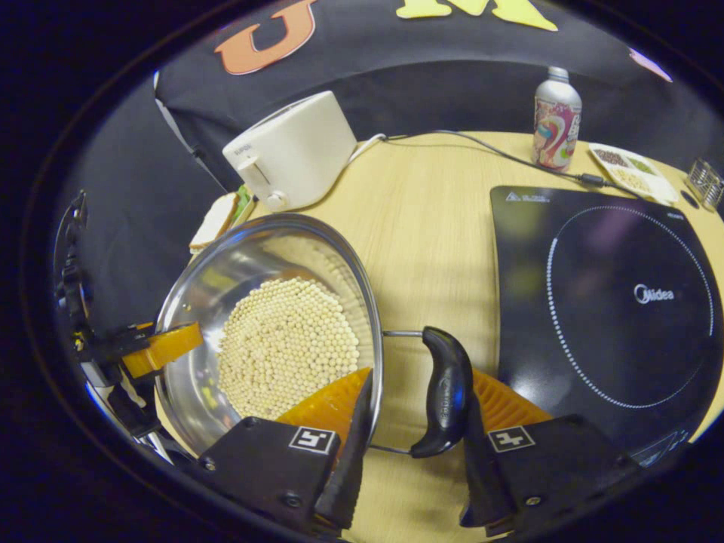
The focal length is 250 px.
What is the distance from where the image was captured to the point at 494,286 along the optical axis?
0.192 meters

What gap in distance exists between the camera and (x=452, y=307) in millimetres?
199

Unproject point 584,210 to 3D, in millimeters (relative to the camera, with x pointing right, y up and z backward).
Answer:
(199, 68, -146)

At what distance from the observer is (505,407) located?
7.8cm

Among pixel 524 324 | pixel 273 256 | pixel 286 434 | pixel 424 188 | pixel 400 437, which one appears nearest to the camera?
pixel 286 434

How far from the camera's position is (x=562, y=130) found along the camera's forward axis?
17.4cm

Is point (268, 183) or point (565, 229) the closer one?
point (565, 229)

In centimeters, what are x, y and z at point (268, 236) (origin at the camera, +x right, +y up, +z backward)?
(-9.7, 4.0, -23.5)

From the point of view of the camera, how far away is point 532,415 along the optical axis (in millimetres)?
64

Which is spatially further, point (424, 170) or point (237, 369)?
point (424, 170)

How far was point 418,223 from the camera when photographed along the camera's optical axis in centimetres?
26.5

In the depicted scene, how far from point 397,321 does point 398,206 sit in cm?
16.7

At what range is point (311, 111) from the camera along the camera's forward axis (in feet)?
0.937

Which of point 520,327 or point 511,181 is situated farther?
point 511,181

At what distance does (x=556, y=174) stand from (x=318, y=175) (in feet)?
1.136

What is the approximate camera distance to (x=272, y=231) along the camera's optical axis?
0.229 metres

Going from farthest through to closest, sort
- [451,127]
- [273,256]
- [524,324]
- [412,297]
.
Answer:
[451,127], [273,256], [412,297], [524,324]

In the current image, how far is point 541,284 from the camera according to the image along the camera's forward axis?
0.135m

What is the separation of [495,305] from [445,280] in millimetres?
54

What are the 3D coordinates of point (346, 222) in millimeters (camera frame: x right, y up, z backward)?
(-22, 72, -312)

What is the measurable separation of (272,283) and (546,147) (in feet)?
1.330

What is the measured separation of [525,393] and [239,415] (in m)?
0.256

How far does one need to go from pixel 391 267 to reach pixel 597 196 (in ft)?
0.793
